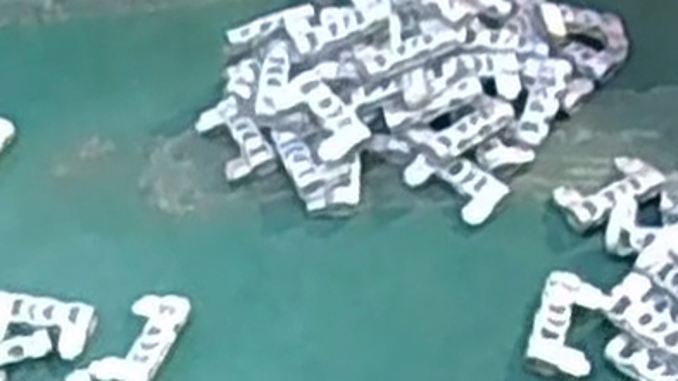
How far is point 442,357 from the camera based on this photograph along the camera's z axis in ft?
1.180

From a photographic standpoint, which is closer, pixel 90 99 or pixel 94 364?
pixel 94 364

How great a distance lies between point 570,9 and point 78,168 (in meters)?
0.160

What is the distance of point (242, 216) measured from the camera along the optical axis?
1.303 feet

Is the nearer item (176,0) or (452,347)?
(452,347)

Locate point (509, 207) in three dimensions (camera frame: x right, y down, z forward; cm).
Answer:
(4.9, 0.5, 39.3)

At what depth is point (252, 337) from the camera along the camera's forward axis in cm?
36.7

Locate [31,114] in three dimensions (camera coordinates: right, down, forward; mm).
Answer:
(-96, -24, 428)

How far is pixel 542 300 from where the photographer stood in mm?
367

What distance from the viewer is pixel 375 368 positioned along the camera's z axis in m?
0.358

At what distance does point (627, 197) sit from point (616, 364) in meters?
0.054

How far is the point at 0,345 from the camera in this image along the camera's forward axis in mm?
361

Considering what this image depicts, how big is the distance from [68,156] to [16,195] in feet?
0.068

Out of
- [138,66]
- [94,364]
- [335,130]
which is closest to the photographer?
[94,364]

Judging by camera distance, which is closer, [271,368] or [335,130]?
[271,368]

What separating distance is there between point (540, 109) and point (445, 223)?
49mm

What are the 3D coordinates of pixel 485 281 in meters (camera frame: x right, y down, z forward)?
(0.041, 0.025, 0.376)

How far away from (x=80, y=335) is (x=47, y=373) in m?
0.014

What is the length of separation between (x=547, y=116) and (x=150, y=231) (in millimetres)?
123

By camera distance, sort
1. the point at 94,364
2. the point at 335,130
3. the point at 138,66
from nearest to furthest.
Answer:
the point at 94,364 → the point at 335,130 → the point at 138,66

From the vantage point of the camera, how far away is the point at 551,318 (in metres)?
0.362

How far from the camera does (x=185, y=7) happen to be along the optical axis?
18.14 inches

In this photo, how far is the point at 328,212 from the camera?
39.3 centimetres
